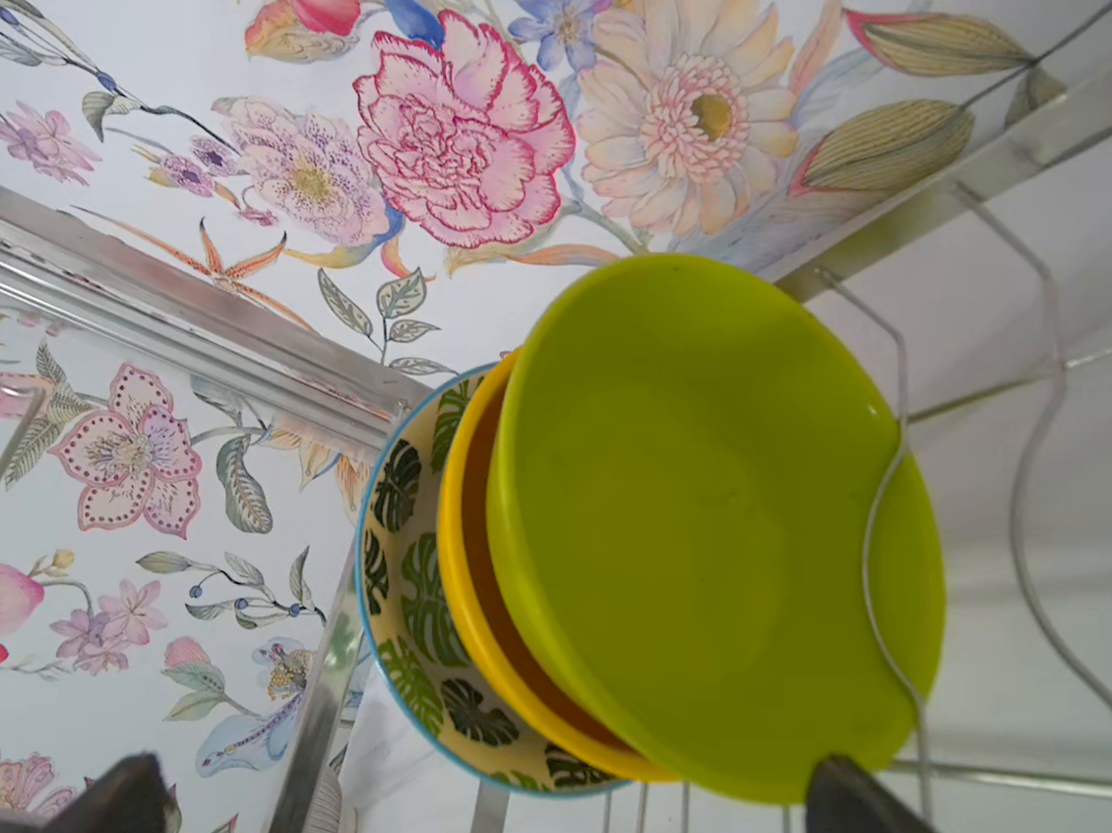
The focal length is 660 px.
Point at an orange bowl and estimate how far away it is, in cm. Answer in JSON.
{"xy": [523, 684], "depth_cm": 14.7}
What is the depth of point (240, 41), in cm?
35.6
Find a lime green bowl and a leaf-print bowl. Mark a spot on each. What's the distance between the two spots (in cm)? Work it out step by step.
Lime green bowl: pixel (700, 434), depth: about 17.3 cm
Leaf-print bowl: pixel (451, 704), depth: about 17.7 cm
Offset in the image plane: about 9.4 cm
Depth offset = 17.7 - 17.3 = 0.4 cm
Total distance = sqrt(offset in the image plane^2 + depth offset^2) = sqrt(9.4^2 + 0.4^2) = 9.4 cm
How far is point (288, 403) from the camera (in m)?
0.758
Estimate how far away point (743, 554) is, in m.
0.165
